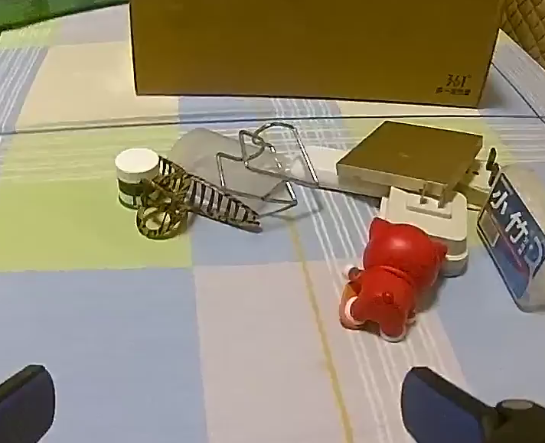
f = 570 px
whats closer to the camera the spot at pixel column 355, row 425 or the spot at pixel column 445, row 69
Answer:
The spot at pixel column 355, row 425
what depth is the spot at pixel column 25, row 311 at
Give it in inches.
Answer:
12.3 inches
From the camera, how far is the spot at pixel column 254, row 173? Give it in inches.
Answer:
14.6 inches
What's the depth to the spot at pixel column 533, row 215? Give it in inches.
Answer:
13.1 inches
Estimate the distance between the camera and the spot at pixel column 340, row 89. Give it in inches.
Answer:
20.2 inches
